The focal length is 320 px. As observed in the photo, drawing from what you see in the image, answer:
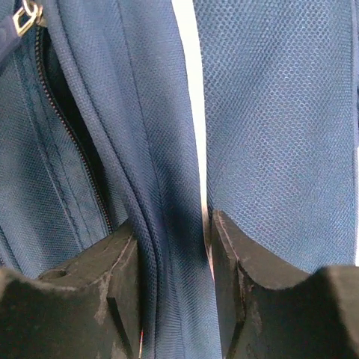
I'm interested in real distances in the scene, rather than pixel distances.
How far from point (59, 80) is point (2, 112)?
31mm

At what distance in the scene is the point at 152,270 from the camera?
119mm

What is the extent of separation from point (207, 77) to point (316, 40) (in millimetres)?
56

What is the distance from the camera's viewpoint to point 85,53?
0.106m

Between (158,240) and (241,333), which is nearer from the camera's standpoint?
(241,333)

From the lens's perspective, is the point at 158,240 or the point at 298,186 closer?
the point at 158,240

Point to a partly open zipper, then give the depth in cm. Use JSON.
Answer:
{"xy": [66, 127], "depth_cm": 13.1}

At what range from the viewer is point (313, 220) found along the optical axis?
17.3cm

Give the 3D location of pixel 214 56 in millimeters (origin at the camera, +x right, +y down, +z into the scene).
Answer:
(14, -50, 130)

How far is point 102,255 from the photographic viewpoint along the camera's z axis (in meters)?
0.090

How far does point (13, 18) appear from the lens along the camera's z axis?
0.362 ft

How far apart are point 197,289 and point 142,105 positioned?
0.275ft

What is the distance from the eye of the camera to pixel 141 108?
123mm

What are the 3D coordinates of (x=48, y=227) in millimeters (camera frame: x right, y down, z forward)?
(-60, 22, 150)

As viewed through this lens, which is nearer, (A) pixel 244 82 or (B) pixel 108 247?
(B) pixel 108 247

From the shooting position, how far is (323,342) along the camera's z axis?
36mm

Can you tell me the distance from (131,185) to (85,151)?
3.3 centimetres

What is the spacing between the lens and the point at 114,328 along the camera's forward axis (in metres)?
0.073
